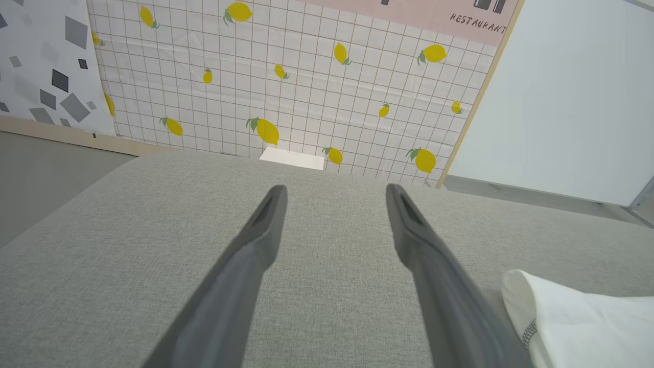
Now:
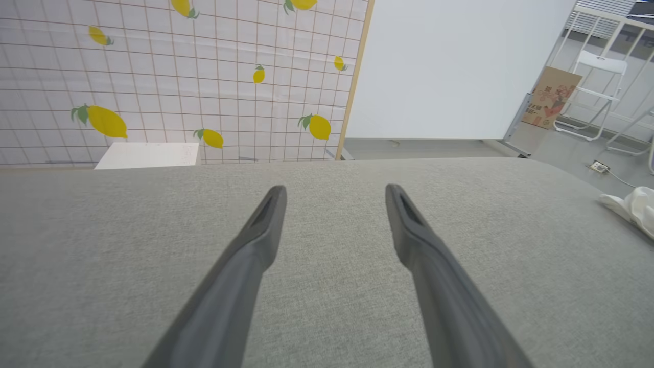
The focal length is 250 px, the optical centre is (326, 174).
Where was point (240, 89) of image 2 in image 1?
[366, 120]
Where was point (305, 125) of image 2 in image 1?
[412, 157]
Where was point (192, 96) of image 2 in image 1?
[329, 121]
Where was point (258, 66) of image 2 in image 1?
[385, 104]
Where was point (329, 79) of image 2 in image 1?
[443, 120]
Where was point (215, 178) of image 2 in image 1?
[373, 185]
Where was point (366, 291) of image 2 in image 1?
[487, 277]
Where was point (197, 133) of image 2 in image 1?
[325, 149]
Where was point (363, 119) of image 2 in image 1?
[469, 160]
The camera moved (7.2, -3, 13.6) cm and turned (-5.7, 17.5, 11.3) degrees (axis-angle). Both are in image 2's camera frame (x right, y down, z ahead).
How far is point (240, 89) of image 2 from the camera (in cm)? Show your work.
In image 1: (366, 120)
Lens distortion: small
Without the rotation = (366, 120) rotated by (5.7, -17.5, -11.3) degrees = (275, 94)
Shift in x = 275 - 240 = 35 px
Pixels from centre = 275 - 326 = -51 px
Depth = (focal length * move right - pixels from centre * move ahead) / shift = (250 * 7.2 - (-51) * 13.6) / 35 = (1800 - (-693.6)) / 35 = 2493.6 / 35 = 71.2 cm
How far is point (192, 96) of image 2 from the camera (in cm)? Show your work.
In image 1: (329, 121)
Lens distortion: small
Without the rotation = (329, 121) rotated by (5.7, -17.5, -11.3) degrees = (236, 99)
Shift in x = 236 - 192 = 44 px
Pixels from centre = 236 - 326 = -90 px
Depth = (focal length * move right - pixels from centre * move ahead) / shift = (250 * 7.2 - (-90) * 13.6) / 44 = (1800 - (-1224)) / 44 = 3024 / 44 = 68.7 cm
